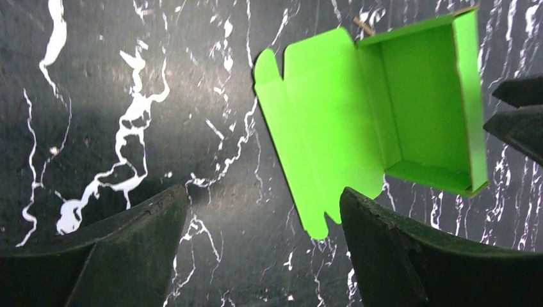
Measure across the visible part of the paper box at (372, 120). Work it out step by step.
Real size ≈ 14.4 cm
Edges: (276, 148), (480, 90)
Size in the image = √((480 − 276)² + (148 − 90)²) = 212 px
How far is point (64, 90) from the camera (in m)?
0.14
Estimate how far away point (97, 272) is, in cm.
7.0
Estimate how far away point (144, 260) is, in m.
0.10
